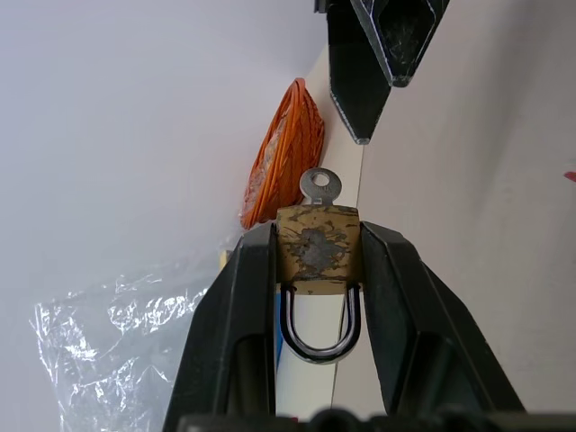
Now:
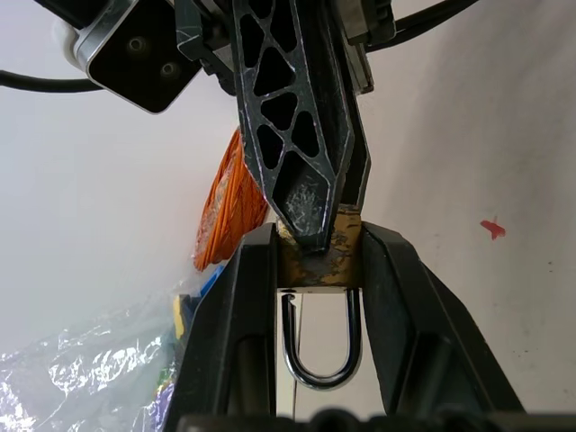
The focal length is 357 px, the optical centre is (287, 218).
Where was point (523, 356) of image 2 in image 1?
out of view
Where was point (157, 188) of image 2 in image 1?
[207, 147]
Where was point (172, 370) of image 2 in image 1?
hidden
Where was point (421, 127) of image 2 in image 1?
[498, 72]
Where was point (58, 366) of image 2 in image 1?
[115, 308]
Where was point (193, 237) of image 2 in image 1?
[242, 196]
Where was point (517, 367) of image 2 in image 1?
out of view
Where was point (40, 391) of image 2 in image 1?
[100, 328]
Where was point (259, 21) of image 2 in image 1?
moved
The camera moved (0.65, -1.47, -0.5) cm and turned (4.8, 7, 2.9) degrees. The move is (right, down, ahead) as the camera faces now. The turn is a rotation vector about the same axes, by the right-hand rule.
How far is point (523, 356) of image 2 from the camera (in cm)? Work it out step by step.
In image 1: out of view, so can't triangulate
Estimated depth: about 14.0 cm
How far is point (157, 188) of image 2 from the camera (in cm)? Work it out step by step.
In image 1: (207, 147)
Lens distortion: small
With the camera's turn undone = (207, 147) rotated by (-4.8, -7, -2.9) degrees = (158, 181)
Parallax in y = 181 - 188 = -7 px, too small to triangulate
Estimated depth: about 73.2 cm
